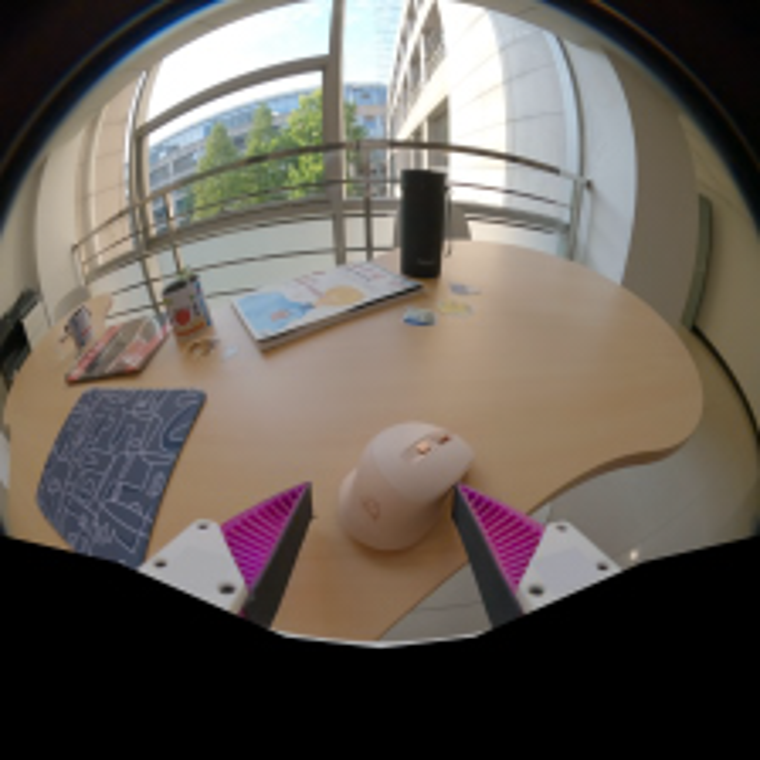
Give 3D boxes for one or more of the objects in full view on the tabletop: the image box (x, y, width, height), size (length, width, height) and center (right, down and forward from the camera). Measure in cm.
beige computer mouse: [339, 421, 133, 129]; [8.8, 5.9, 5.2]; [1.6, 7.2, 18.9] cm

